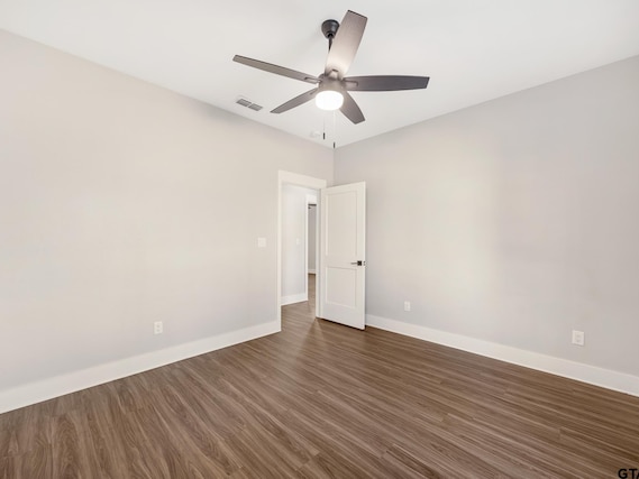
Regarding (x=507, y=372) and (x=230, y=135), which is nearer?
(x=507, y=372)

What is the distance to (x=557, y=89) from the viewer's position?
271 centimetres

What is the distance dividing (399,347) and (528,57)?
3.11 m

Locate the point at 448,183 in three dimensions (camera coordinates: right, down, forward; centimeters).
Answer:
(157, -68, 343)

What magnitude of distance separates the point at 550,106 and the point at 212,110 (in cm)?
352

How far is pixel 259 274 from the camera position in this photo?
12.1ft

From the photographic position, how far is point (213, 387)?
243 cm

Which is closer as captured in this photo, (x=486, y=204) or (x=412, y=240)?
(x=486, y=204)

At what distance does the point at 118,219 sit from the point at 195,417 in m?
1.85

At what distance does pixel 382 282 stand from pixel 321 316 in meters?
1.17

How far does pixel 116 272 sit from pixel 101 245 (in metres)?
0.27

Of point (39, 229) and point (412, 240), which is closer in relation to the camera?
point (39, 229)

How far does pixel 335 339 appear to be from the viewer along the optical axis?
3.61 m

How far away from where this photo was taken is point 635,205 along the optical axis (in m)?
2.38

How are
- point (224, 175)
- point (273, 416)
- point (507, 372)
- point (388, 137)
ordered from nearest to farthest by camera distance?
1. point (273, 416)
2. point (507, 372)
3. point (224, 175)
4. point (388, 137)

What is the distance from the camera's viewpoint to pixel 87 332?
2.38 metres

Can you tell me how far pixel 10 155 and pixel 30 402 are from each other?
6.24ft

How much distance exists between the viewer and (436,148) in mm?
3543

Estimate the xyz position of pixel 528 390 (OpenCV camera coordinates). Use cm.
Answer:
(179, 130, 243)

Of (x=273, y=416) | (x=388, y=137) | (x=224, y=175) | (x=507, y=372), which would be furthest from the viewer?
(x=388, y=137)

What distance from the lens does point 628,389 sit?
2.38 metres

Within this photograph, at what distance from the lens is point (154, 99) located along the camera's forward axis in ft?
9.12

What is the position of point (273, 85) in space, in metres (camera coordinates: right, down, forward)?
(-0.46, -1.53, 2.78)
